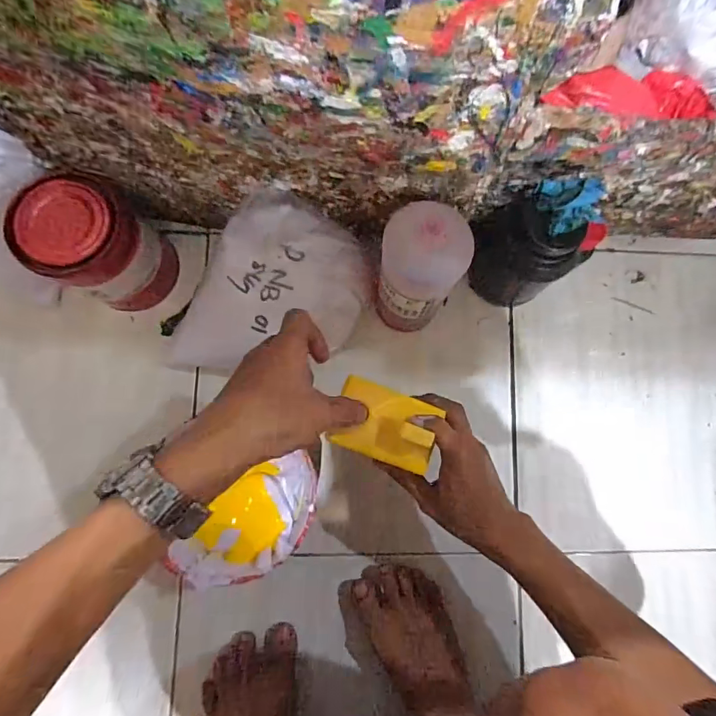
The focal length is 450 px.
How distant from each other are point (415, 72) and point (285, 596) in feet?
1.796

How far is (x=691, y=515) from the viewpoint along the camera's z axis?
541mm

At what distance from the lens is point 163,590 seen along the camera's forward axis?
550 mm

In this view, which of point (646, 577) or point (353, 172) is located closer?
point (353, 172)

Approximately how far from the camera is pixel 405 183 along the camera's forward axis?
16.92 inches

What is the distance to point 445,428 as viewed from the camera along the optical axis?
36.3 centimetres

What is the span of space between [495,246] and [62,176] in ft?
1.551

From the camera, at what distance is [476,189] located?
0.434 m

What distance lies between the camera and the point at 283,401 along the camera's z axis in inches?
11.17

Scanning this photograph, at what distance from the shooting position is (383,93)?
0.304 meters

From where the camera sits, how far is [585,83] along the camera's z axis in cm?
42.5

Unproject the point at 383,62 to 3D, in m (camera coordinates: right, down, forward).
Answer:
(0.017, -0.182, 0.275)

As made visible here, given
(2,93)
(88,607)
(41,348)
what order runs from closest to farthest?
(88,607)
(2,93)
(41,348)

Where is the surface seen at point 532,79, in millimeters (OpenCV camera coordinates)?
(117, -185, 288)

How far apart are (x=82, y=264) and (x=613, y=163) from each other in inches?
20.44

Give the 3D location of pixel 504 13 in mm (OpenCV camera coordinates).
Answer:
(81, -189, 238)

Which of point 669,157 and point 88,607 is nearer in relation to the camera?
point 88,607

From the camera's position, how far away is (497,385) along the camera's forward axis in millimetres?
578

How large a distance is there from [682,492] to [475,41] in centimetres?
57.7

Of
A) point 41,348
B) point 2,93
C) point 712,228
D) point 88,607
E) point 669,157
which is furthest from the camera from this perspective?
point 41,348

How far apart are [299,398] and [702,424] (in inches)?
22.42

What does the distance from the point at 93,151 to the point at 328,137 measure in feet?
0.750

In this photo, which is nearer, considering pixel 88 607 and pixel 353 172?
pixel 88 607
